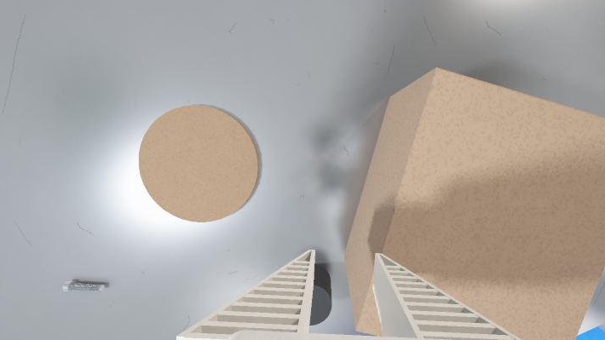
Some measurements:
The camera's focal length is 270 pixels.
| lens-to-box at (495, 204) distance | 13.0cm. |
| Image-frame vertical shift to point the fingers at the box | Up. |
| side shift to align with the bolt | Left: 20.6cm. |
